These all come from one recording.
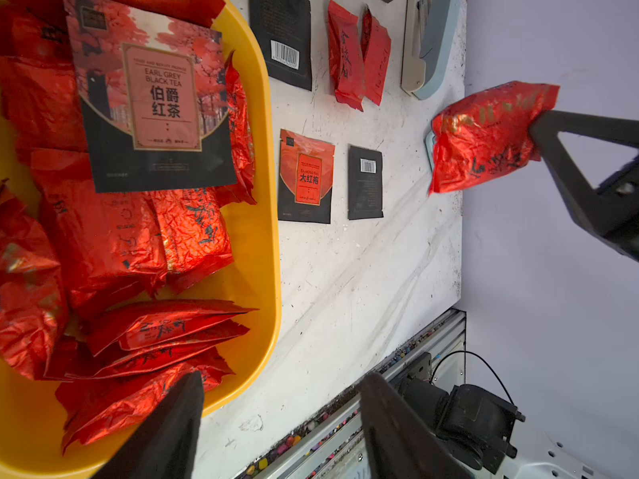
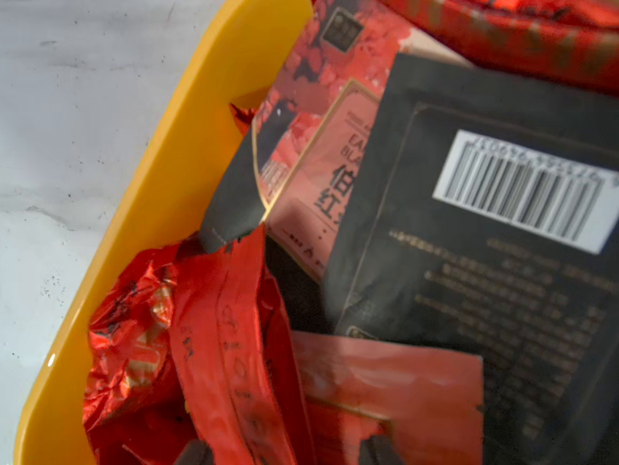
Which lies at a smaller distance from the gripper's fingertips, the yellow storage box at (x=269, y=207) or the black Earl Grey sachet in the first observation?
yellow storage box

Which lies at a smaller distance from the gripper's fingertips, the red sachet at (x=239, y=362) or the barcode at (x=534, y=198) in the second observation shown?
red sachet

